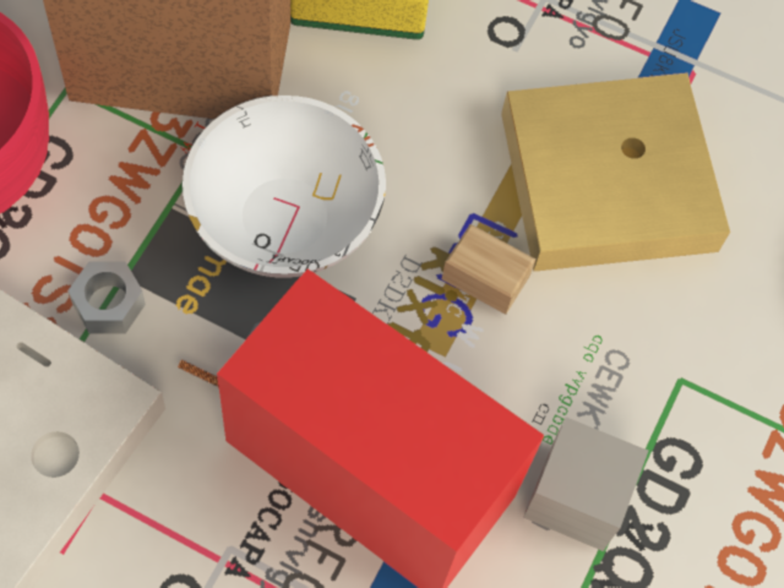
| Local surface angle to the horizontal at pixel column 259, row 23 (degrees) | 90° |
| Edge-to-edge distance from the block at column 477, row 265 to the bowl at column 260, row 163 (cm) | 4.0 centimetres |
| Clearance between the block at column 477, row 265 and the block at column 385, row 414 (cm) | 7.1 centimetres |
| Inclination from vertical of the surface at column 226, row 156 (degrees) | 36° |
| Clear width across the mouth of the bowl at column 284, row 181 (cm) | 9.4 centimetres |
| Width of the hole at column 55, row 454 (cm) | 2.3 centimetres |
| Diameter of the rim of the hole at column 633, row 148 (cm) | 1.3 centimetres |
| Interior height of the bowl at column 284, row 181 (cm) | 3.5 centimetres |
